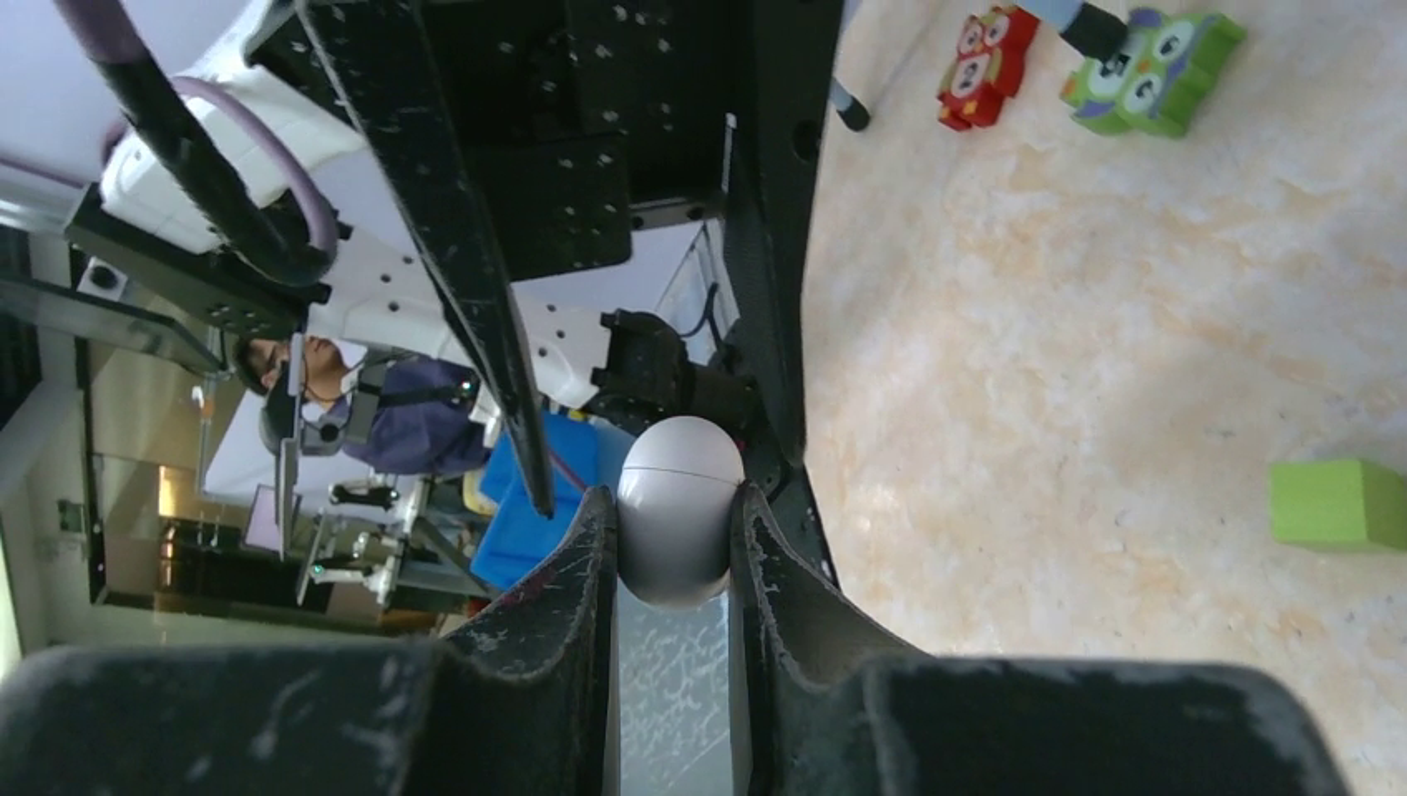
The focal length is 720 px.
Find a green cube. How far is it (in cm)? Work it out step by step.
Pixel: (1336, 498)
Edges: (1338, 461), (1338, 549)
Size in pixels = 549 − 461 = 88 px
True size ≈ 2.7 cm
Depth = focal length × true size ÷ size in pixels = 720 × 2.7 ÷ 88 = 22.1 cm
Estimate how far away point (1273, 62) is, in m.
0.29
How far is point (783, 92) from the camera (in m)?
0.16
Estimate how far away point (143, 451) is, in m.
4.11
